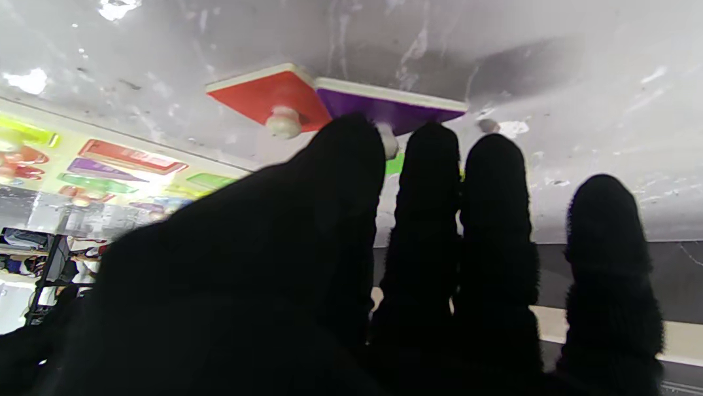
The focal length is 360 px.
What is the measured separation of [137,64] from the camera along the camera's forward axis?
0.128 metres

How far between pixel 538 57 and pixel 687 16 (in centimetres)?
3.5

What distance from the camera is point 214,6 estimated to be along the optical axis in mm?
95

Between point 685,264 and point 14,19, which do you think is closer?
point 14,19

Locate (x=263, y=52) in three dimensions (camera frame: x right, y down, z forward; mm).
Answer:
(-27, -46, 113)

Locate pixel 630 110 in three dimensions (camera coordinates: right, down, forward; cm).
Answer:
(10.2, -3.2, 12.0)

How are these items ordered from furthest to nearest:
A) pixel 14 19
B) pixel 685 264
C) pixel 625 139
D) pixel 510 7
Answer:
pixel 685 264
pixel 625 139
pixel 14 19
pixel 510 7

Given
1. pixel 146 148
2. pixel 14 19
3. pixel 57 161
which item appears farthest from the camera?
pixel 57 161

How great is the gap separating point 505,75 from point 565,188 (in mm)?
138

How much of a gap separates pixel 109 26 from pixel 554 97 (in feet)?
0.473

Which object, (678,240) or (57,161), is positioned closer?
(57,161)

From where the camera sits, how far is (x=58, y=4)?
0.333ft

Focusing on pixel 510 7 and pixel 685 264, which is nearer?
pixel 510 7

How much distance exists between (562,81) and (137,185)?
0.982ft

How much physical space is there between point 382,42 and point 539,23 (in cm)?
4.3

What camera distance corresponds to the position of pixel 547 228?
1.139 ft

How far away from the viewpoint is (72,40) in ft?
0.388

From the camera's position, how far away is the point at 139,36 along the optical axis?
0.368 ft

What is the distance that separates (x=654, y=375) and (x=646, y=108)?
8.8cm

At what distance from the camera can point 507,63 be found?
0.104 metres

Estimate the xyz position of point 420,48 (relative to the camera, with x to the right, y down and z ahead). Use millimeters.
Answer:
(20, -44, 102)

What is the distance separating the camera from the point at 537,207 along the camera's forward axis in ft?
0.878

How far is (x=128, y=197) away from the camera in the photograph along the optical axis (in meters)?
0.341
